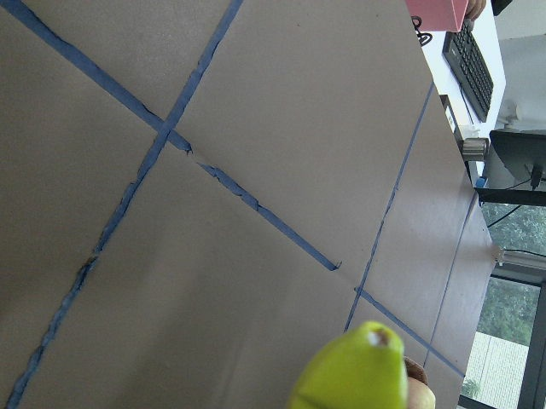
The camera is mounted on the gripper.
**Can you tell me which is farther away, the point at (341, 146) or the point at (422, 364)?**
The point at (422, 364).

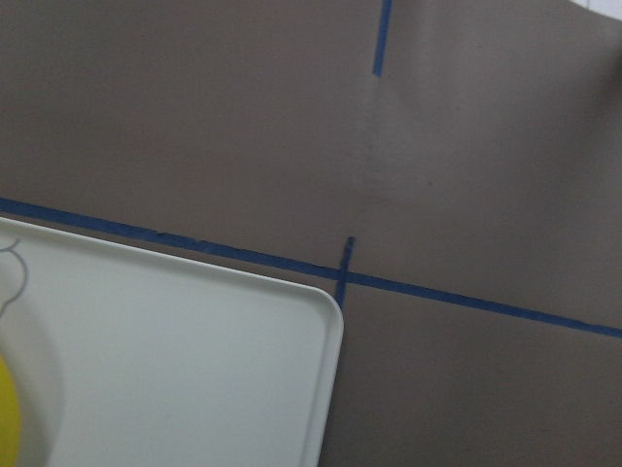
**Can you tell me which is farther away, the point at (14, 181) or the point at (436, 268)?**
The point at (436, 268).

